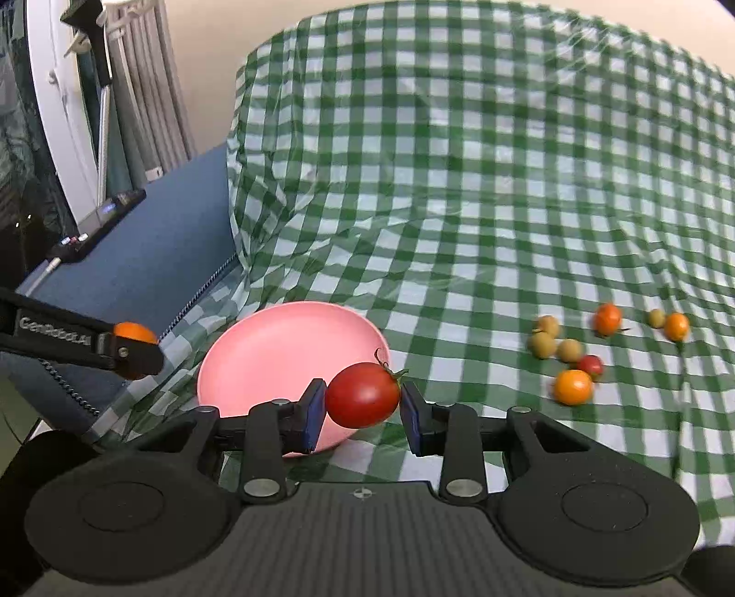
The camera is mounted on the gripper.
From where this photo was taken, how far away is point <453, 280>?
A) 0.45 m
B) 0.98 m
A
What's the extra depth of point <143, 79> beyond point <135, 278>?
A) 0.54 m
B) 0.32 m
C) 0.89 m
B
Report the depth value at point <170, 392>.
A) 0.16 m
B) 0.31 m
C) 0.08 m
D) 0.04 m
B
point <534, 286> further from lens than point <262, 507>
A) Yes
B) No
A
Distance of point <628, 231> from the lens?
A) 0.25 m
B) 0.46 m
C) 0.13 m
B
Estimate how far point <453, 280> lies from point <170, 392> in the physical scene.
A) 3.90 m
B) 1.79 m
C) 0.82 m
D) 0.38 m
D
